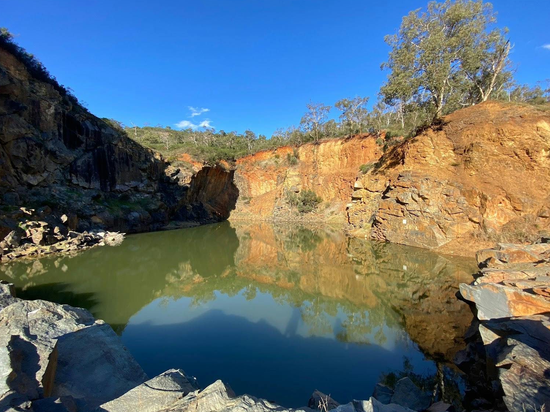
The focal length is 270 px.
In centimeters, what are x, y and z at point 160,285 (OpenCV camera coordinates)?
(-411, 286, 981)

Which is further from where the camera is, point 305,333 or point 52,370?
point 305,333

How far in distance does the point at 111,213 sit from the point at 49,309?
19088 millimetres

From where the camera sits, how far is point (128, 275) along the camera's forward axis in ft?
35.3

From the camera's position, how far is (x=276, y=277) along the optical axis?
11371 millimetres

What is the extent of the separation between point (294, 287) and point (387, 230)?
411 inches

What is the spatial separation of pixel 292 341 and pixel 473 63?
19.8m

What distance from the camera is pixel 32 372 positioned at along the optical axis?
262 cm

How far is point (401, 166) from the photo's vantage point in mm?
19950

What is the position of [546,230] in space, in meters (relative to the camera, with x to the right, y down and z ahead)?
(12.06, 1.09, 12.13)

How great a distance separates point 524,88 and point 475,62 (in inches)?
461

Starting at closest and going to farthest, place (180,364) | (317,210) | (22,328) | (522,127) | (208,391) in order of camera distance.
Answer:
(208,391) < (22,328) < (180,364) < (522,127) < (317,210)

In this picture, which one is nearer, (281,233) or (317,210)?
(281,233)

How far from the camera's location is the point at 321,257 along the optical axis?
560 inches

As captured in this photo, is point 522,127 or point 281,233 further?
point 281,233

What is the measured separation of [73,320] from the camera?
4.67 metres

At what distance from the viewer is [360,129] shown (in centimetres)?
3092

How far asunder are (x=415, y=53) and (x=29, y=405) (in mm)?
22826

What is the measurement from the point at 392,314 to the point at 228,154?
3398 cm

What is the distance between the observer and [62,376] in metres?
3.45

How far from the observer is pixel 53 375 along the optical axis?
9.93ft

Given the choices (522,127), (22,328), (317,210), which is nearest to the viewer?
(22,328)

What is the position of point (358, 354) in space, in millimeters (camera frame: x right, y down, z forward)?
(1620, 2895, 5300)
